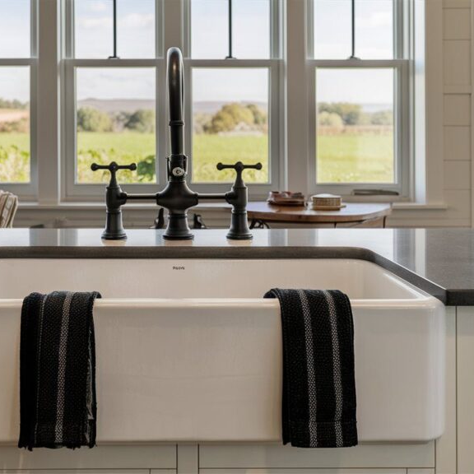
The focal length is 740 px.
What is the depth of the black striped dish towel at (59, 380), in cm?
90.6
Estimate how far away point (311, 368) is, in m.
0.91
